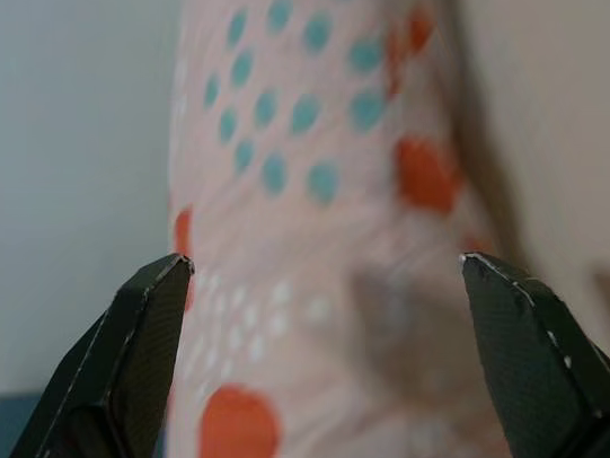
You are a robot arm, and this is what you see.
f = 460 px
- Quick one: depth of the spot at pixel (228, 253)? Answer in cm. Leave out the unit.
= 20.3
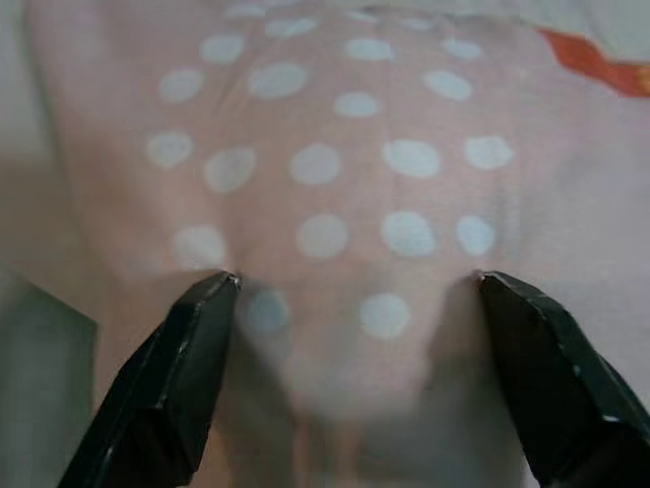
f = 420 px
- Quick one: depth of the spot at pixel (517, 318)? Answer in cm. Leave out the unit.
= 8.8
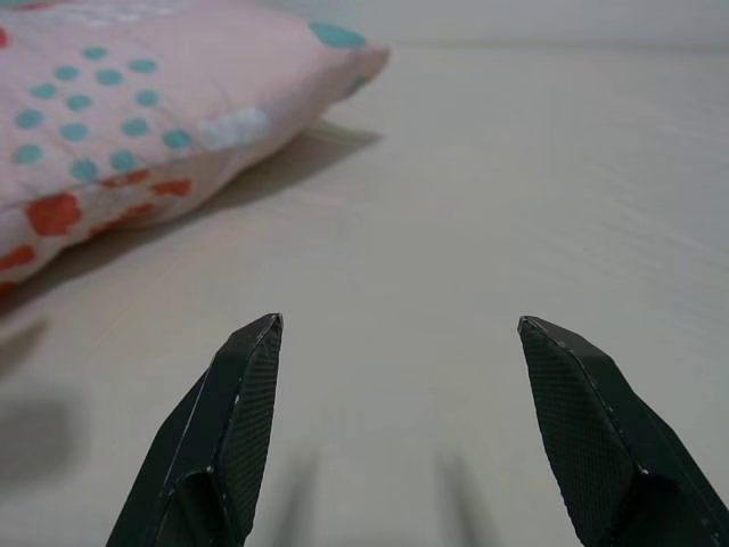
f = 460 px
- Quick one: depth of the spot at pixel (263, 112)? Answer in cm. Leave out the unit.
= 31.1
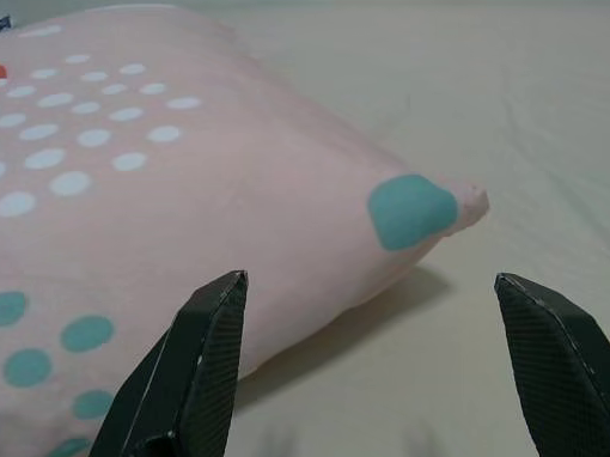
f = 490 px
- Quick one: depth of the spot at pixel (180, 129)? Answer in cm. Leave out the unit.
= 22.4
